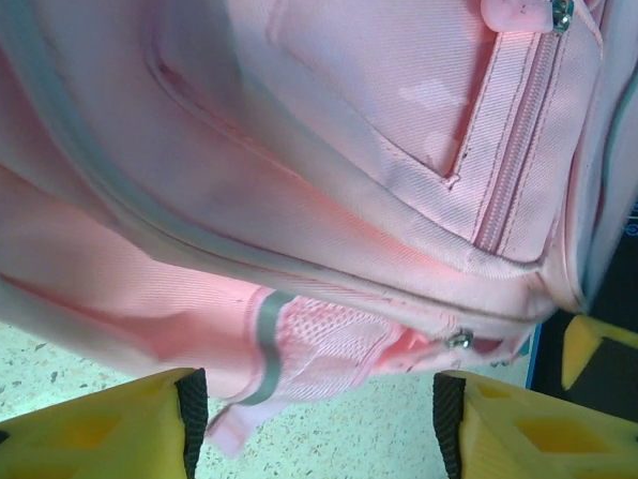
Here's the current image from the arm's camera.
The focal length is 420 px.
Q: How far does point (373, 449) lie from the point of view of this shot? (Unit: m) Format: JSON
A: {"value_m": 0.340}
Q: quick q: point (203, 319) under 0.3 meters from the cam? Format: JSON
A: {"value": true}
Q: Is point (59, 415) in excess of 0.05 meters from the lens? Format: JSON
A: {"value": true}
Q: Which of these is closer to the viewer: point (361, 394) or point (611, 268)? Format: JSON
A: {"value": "point (361, 394)"}
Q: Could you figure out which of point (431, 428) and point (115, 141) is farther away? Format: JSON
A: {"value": "point (431, 428)"}
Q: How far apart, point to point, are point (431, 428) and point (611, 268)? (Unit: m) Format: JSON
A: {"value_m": 0.425}
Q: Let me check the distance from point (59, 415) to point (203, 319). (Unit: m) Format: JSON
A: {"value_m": 0.070}
